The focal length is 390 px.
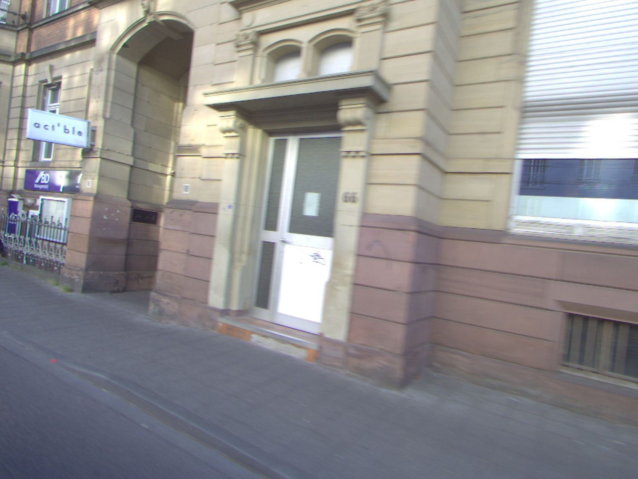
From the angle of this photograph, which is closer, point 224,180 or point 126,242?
point 224,180

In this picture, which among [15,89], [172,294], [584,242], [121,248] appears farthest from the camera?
[15,89]

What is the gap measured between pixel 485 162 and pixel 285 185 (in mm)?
2651

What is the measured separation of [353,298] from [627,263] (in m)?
2.82

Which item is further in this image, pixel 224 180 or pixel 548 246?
pixel 224 180

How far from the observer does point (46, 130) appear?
7436mm

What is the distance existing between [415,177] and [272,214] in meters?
2.41

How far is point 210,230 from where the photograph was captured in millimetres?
5900

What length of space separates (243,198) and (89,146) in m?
4.17

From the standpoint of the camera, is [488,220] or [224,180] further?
[224,180]

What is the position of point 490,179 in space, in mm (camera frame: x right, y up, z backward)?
(2080, 703, -4656)

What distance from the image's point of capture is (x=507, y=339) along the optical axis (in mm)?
4352

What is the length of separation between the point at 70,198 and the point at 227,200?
21.1 feet

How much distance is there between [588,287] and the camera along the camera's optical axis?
12.9 ft

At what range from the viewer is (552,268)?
414cm

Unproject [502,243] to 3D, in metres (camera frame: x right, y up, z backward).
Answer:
(2.14, -0.05, -4.47)

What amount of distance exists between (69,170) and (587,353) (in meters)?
11.6

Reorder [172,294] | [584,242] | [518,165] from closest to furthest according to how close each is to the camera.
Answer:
[584,242], [518,165], [172,294]

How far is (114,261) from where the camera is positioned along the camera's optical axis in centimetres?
821

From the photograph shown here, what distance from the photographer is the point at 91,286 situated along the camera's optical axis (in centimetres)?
782

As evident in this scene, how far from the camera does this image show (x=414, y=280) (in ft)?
13.8

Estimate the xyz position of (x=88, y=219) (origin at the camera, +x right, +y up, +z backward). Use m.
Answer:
(-4.42, 0.36, -7.88)

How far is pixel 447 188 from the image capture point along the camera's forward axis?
4.95 meters
